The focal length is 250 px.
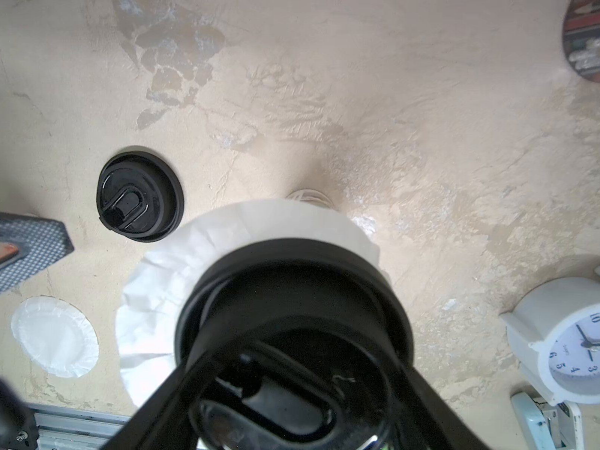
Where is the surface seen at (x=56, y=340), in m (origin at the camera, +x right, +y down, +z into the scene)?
(-0.322, 0.143, 0.328)

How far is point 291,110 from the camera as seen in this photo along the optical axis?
236 mm

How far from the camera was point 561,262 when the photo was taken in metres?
0.256

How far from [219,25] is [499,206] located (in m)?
0.303

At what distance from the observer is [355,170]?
0.247 meters

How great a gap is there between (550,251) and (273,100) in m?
0.302

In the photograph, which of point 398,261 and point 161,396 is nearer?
point 161,396

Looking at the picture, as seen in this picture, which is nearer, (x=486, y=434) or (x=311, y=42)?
(x=311, y=42)

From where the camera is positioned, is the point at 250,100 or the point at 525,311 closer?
the point at 250,100

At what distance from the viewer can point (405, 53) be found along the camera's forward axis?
219mm

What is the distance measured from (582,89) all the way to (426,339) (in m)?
0.256

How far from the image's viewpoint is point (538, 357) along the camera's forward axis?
0.786 ft

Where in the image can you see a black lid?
(289,280)

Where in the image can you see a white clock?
[596, 343]

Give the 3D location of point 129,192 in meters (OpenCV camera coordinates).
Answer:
(-0.170, -0.031, 0.248)

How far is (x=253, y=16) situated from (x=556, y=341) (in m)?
0.398

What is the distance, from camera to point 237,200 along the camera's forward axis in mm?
263

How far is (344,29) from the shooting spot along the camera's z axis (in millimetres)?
217

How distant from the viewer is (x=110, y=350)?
0.327 meters
